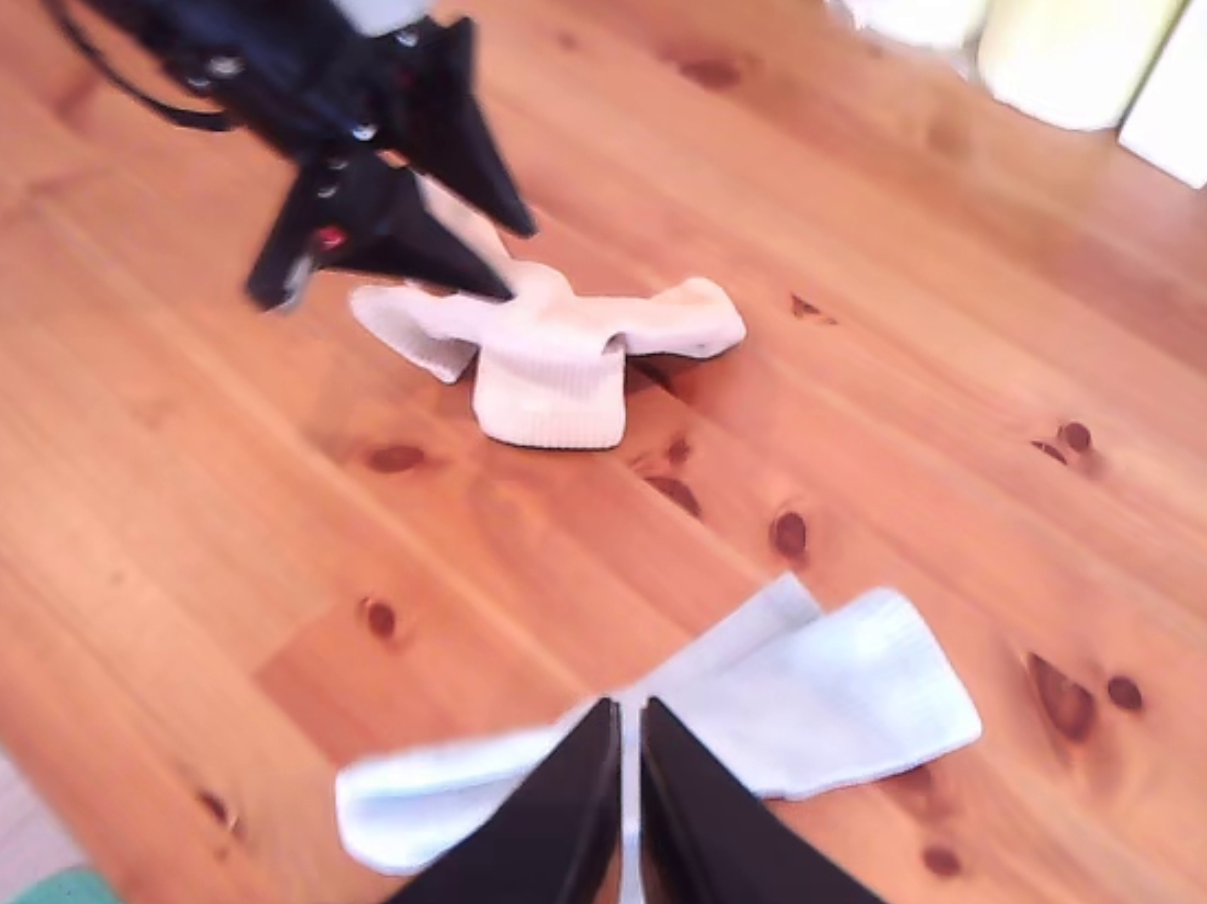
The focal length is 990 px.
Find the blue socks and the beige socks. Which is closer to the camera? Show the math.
Blue socks: pixel (819, 692), depth ≈ 39.8 cm
Beige socks: pixel (556, 354), depth ≈ 44.8 cm
Depths: 39.8 < 44.8
Closer: blue socks
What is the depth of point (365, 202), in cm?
33.5
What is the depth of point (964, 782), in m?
0.392
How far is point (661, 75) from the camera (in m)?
0.605
